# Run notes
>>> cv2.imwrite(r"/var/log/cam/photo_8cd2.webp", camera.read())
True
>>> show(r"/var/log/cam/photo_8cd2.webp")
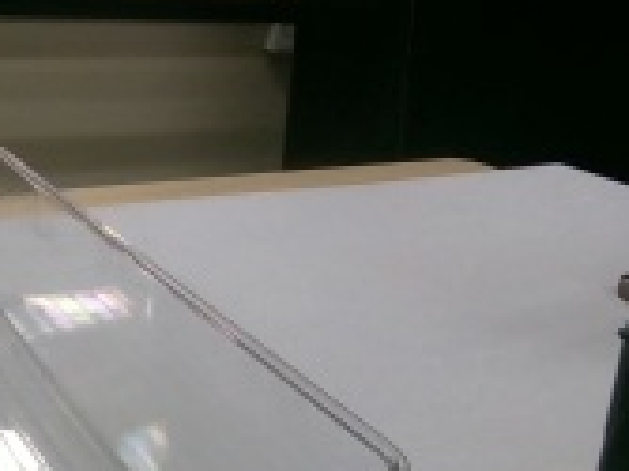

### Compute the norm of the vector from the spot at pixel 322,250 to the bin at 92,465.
0.259 m.

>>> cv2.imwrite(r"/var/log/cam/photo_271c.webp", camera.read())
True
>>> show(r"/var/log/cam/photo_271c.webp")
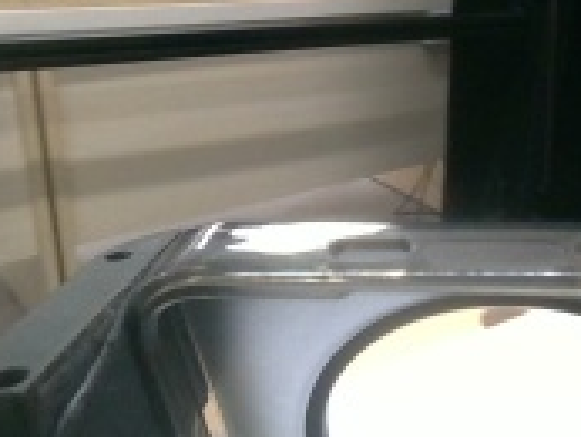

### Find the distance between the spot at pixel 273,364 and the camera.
0.084 m.

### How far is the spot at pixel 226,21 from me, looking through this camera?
1.187 m.

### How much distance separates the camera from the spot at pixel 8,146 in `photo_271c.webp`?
1.421 m.

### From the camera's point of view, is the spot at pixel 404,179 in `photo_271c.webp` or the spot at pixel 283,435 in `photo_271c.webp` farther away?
The spot at pixel 404,179 in `photo_271c.webp`.

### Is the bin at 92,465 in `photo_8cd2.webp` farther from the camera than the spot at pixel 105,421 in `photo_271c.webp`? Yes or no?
Yes.

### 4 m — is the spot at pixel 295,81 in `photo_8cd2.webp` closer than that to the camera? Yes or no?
Yes.

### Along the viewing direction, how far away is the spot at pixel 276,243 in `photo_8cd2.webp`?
0.496 m.

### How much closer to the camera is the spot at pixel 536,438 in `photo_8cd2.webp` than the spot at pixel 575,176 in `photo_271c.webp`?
1.301 m.

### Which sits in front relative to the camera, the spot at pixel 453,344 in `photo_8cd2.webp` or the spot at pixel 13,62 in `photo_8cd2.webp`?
The spot at pixel 453,344 in `photo_8cd2.webp`.

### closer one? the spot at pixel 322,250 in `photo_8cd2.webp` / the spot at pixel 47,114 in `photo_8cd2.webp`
The spot at pixel 322,250 in `photo_8cd2.webp`.

